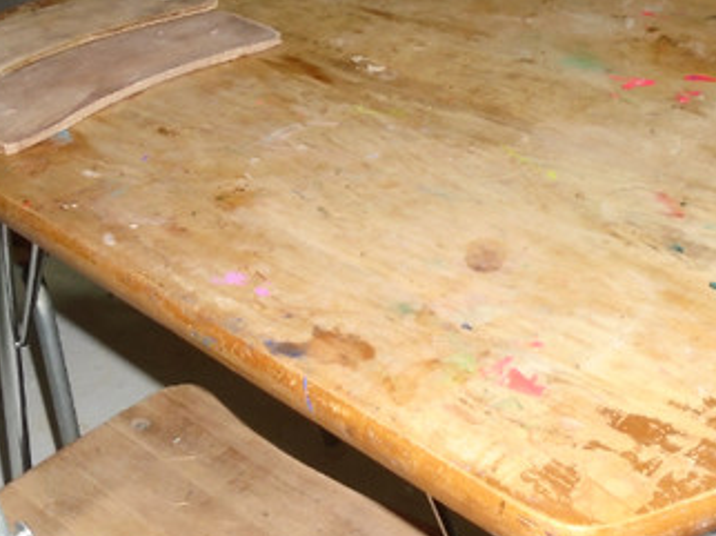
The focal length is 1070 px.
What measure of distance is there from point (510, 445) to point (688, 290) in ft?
0.61

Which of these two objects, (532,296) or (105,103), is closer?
(532,296)

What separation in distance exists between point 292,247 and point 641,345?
0.24 metres

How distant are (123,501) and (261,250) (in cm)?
29

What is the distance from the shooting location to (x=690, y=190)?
0.77 meters

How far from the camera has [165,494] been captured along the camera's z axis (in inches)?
35.4

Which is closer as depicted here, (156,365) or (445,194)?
(445,194)

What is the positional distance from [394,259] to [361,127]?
0.64ft

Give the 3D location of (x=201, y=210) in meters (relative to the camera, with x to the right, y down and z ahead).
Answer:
(-0.11, -0.04, 0.77)

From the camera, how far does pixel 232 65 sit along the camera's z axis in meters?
0.97

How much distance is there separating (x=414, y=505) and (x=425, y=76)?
2.16 feet

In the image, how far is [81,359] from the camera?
1.70 metres

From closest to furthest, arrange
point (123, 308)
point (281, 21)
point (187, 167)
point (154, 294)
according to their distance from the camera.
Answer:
point (154, 294) → point (187, 167) → point (281, 21) → point (123, 308)

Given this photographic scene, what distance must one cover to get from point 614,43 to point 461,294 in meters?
0.43

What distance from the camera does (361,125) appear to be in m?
0.87

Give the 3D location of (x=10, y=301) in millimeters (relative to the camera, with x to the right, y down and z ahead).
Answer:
(-363, 35, 1128)

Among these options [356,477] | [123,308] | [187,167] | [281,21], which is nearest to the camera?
[187,167]

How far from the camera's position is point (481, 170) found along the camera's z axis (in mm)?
804

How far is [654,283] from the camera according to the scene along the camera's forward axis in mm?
674

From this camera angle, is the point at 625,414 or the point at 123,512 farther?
the point at 123,512

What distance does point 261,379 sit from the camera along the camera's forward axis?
2.07 feet

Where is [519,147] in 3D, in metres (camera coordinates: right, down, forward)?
(0.13, -0.09, 0.83)

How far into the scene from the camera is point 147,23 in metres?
1.02
